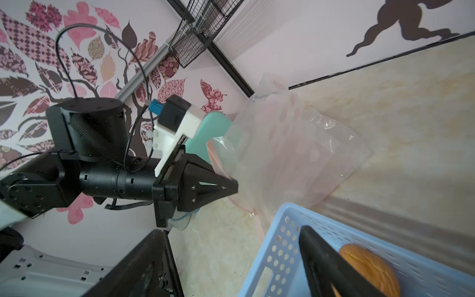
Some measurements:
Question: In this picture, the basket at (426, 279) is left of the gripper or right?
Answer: right

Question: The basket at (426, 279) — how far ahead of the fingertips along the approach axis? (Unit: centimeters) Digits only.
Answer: 2.7

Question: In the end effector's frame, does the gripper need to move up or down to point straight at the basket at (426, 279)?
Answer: down

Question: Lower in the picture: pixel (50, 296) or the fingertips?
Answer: pixel (50, 296)

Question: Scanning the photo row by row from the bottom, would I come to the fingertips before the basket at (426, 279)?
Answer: no

